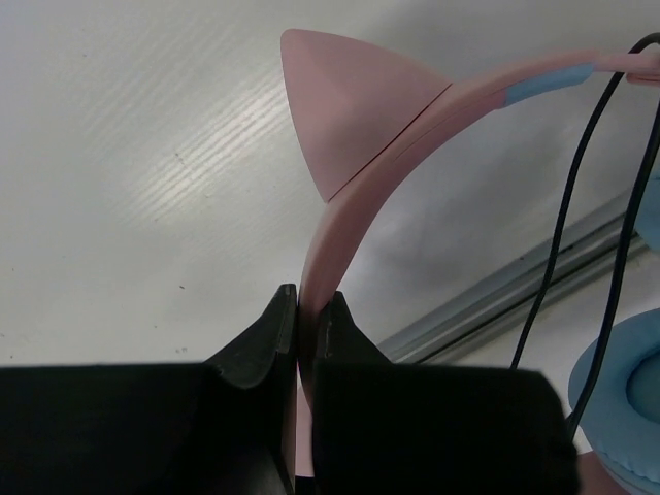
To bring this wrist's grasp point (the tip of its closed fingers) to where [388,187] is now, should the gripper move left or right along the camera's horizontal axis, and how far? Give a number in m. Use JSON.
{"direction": "right", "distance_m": 0.022}

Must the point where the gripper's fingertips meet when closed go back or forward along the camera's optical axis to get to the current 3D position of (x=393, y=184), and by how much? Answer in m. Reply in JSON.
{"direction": "back", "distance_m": 0.039}

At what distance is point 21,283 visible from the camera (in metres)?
0.28

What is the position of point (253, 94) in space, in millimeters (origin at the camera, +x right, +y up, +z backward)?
(-44, 90, -232)

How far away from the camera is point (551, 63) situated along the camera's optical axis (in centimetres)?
9.9

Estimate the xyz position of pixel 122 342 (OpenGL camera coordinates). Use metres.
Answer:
(-0.154, -0.068, -0.298)

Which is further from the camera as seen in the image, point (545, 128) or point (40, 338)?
point (40, 338)

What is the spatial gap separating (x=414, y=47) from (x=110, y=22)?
0.17 meters

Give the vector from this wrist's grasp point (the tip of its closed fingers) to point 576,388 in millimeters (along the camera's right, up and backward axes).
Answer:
(111, -42, -21)

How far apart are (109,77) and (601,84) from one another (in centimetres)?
28.0

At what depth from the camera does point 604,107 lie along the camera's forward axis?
233 millimetres

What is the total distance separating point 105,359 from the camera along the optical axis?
0.997ft

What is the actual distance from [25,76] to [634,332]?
1.106 feet

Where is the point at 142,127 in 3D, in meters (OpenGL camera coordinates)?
(-0.111, 0.074, -0.239)

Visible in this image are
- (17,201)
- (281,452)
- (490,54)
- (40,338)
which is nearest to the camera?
(281,452)

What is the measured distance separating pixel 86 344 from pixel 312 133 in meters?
0.27

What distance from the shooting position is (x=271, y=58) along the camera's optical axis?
0.22 m

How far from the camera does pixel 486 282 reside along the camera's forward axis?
0.28 metres

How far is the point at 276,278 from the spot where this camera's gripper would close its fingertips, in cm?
13.1

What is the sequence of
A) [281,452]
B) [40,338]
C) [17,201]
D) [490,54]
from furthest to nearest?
1. [40,338]
2. [17,201]
3. [490,54]
4. [281,452]

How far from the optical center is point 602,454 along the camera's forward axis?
5.88 inches

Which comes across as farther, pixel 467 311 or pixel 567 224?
pixel 467 311

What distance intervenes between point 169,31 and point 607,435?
279mm

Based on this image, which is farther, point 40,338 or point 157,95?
point 40,338

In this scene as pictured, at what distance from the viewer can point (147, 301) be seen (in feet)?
0.93

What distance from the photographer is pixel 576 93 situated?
0.752ft

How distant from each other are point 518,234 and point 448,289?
0.06 metres
